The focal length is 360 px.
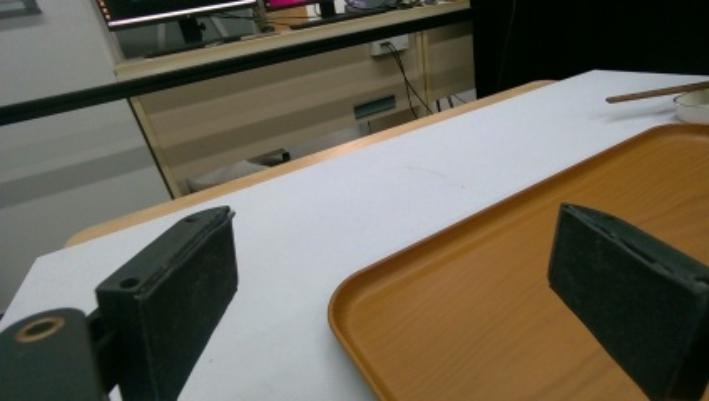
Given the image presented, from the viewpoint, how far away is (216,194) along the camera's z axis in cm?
44.3

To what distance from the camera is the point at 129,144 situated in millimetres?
1183

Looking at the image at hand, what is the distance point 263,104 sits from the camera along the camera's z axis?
136.6 cm

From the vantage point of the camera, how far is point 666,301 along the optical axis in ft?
0.206

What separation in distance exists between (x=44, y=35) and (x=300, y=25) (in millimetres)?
872

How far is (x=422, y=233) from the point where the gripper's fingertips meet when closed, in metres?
0.164

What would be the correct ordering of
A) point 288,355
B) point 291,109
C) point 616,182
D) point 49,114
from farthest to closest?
1. point 291,109
2. point 49,114
3. point 616,182
4. point 288,355

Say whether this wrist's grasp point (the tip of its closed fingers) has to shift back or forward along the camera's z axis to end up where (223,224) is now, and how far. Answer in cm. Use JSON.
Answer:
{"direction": "back", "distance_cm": 2.6}

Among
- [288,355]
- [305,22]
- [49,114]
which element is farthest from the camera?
[305,22]

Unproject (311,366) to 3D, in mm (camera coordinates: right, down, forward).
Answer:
(-21, 85, 183)

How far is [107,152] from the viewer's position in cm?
116.0

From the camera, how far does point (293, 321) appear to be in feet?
0.700

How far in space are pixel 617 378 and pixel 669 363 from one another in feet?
0.370

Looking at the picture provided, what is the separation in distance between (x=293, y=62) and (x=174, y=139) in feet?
1.677

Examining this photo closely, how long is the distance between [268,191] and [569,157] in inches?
11.79

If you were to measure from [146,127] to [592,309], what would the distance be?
4.549 feet

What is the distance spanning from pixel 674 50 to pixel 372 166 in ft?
3.163

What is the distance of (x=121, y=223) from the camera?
16.58 inches

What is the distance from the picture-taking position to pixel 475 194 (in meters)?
0.308

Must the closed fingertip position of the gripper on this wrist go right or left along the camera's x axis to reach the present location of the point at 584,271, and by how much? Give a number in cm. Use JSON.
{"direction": "right", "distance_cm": 4.3}

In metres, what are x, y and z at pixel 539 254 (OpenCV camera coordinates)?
(0.116, 0.034, 0.225)

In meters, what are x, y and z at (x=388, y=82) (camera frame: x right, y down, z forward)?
(0.151, -0.505, 1.561)

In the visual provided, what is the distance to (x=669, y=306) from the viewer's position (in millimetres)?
62

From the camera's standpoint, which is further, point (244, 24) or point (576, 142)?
point (244, 24)

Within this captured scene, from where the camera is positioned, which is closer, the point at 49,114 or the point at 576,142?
the point at 576,142

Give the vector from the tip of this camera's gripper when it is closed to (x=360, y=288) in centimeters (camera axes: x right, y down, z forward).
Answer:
(-0.7, 4.7, 10.7)

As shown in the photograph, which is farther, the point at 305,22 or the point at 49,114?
the point at 305,22
